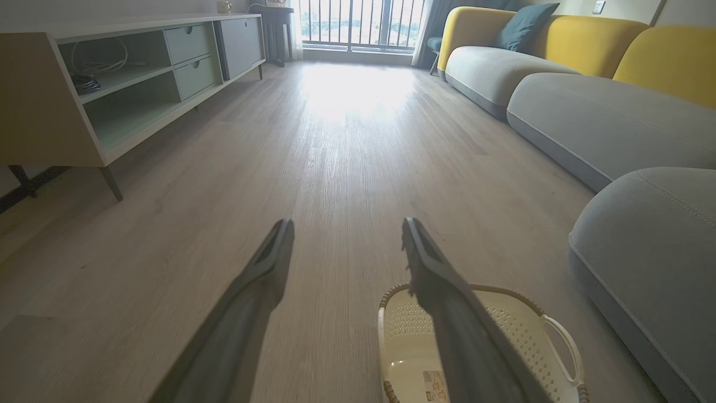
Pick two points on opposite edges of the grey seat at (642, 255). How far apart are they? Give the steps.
True size ~ 39.2 cm
Opposite edges: (642, 169), (642, 366)
Size in the image = 366 - 169 = 197 px
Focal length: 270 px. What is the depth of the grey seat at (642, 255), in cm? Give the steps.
Depth = focal length * true size / size in the image = 270 * 39.2 / 197 = 53.7 cm
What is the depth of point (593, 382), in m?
0.517
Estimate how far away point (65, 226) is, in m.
0.821
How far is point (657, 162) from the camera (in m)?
0.823
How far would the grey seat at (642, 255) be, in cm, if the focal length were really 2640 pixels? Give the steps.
Depth = focal length * true size / size in the image = 2640 * 39.2 / 197 = 525.3 cm
